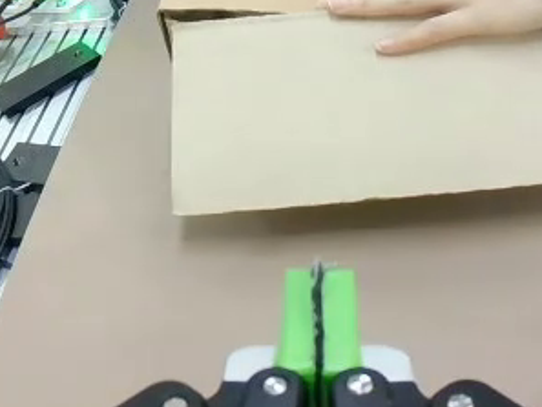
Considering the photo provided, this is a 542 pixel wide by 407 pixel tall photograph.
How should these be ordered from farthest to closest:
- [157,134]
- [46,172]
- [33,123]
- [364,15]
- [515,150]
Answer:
[33,123] > [46,172] > [157,134] > [364,15] > [515,150]

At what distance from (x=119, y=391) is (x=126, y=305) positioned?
0.06m

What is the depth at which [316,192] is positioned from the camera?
37.2 centimetres

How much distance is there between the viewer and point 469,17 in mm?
368

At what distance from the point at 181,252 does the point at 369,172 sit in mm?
129

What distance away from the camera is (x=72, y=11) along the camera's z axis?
0.91 meters

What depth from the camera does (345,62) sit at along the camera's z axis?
0.39 m

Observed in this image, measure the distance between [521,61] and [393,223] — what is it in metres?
0.13

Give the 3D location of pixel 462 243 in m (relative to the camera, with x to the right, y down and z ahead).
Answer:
(0.117, 0.026, 0.388)

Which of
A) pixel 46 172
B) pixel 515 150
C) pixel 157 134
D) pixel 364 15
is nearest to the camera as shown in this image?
pixel 515 150

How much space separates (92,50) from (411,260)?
24.00 inches

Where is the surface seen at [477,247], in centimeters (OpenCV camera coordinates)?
(12.5, 2.8, 38.4)

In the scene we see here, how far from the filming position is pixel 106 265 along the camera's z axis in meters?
0.41

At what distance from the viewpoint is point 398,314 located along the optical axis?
1.181 feet

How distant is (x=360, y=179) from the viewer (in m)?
0.37

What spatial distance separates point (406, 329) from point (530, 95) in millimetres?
156

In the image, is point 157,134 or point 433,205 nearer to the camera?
point 433,205

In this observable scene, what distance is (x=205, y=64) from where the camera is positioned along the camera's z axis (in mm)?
397

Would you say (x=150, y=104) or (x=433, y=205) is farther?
(x=150, y=104)

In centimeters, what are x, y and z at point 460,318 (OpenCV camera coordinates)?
(10.6, 6.6, 35.3)

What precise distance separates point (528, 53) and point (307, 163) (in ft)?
0.50

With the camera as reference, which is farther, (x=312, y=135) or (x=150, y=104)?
(x=150, y=104)

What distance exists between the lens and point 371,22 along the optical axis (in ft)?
1.29
